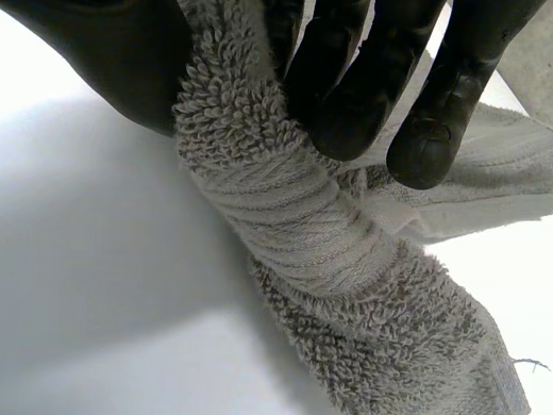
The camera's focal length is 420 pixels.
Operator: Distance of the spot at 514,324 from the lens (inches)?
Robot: 13.1
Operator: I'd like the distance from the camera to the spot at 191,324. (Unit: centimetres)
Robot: 21.9
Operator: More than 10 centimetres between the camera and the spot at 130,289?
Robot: Yes.
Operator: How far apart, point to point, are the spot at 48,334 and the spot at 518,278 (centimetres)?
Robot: 36.1
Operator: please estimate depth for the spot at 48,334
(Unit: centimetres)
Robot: 18.8
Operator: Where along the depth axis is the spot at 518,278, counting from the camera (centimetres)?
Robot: 36.5
